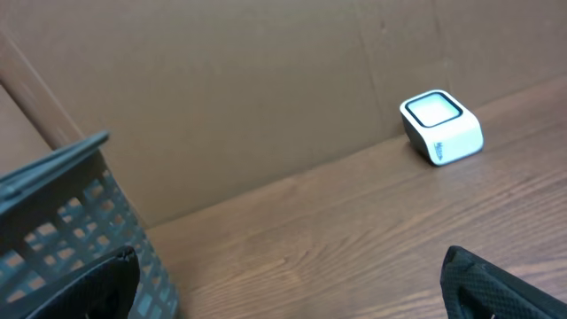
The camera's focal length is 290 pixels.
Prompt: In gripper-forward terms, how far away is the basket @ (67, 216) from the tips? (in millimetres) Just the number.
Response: 143

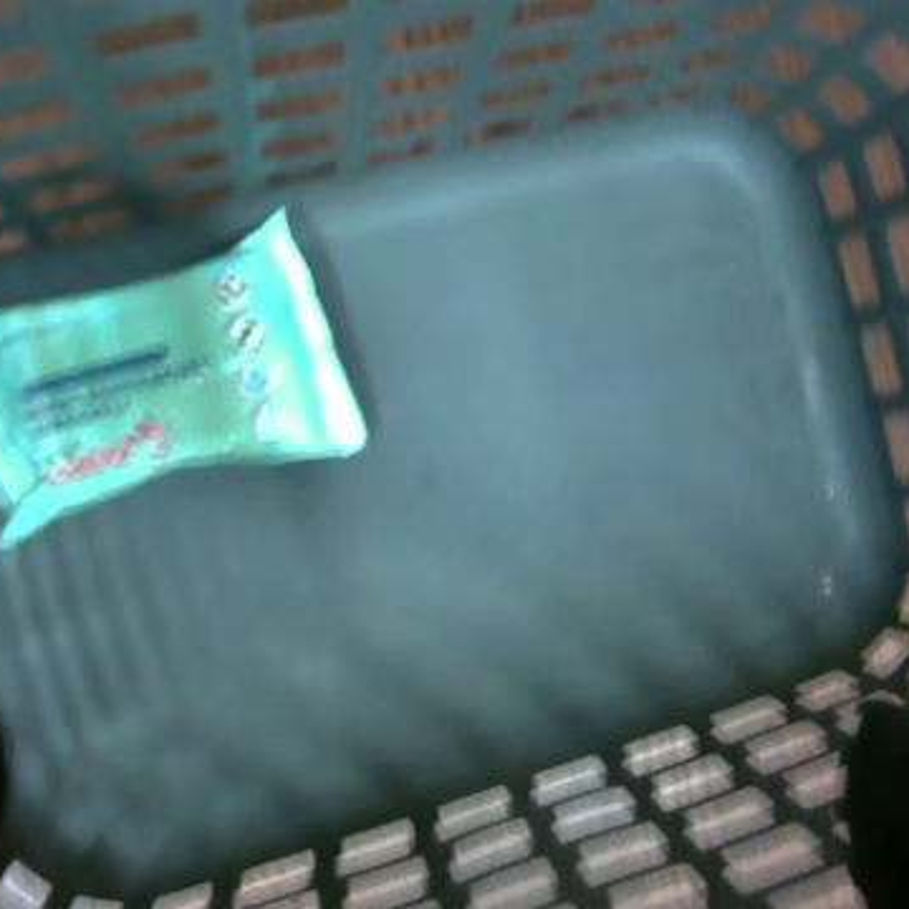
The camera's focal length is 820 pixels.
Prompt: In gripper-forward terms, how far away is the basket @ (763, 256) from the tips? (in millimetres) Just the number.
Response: 269

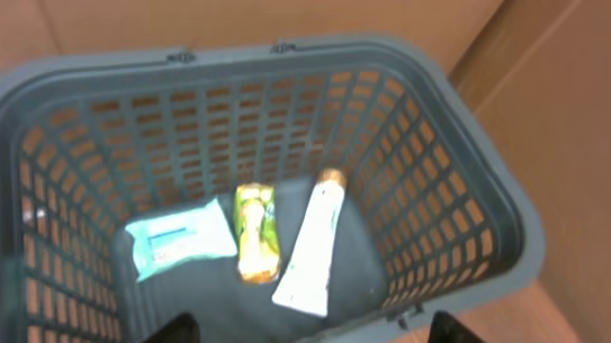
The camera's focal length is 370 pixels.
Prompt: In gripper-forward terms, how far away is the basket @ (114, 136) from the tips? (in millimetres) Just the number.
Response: 296

